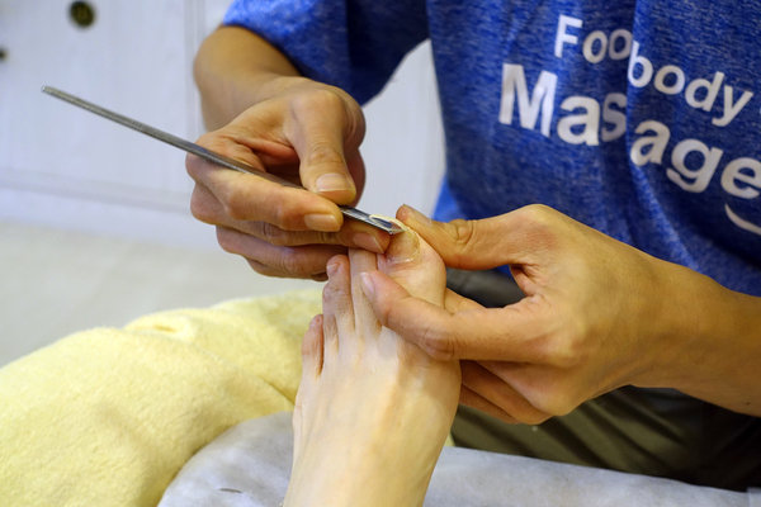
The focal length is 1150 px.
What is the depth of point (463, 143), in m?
0.663
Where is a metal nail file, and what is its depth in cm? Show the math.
Position in the image: (209, 155)
Opposite edges: (42, 89), (400, 231)
Apparent size = √((400 − 42)² + (231 − 89)²) = 385 px
True size ≈ 16.5 cm
Depth = focal length × true size / apparent size = 1150 × 16.5 / 385 = 49.3 cm
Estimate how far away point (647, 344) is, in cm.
48.7
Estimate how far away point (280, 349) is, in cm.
61.8
